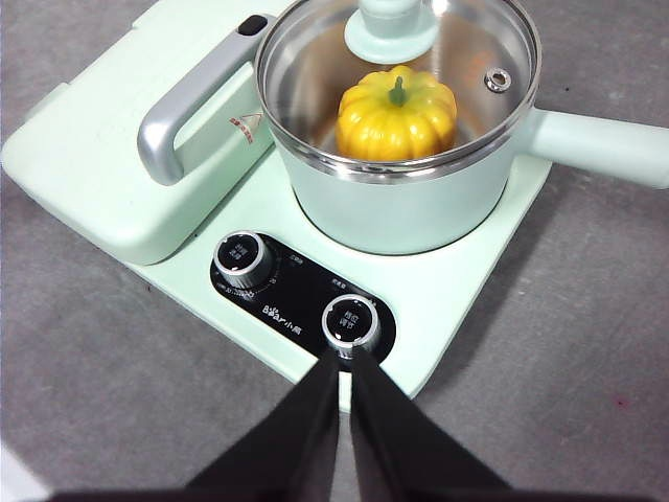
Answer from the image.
lens-to-pumpkin at pixel <397, 114> distance: 29.3 cm
lens-to-spot at pixel <144, 241> distance: 30.5 cm
lens-to-spot at pixel <156, 475> distance: 31.1 cm
